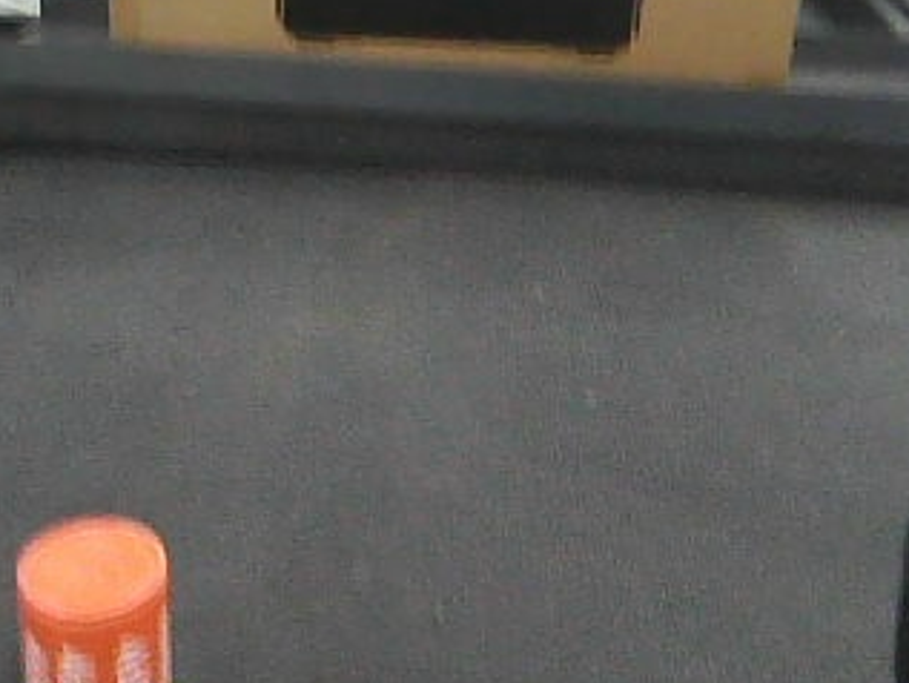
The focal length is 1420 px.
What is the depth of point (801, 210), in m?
0.95
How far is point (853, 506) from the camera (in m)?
0.64
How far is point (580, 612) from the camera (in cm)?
56.5
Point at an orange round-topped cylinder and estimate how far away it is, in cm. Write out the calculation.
Location: (90, 575)
Edge pixels: (23, 665), (169, 660)
Size in the image = √((169 - 23)² + (665 - 660)²) = 146 px
Physical size ≈ 4.5 cm
Depth = focal length × physical size / size in the image = 1420 × 4.5 / 146 = 43.8 cm
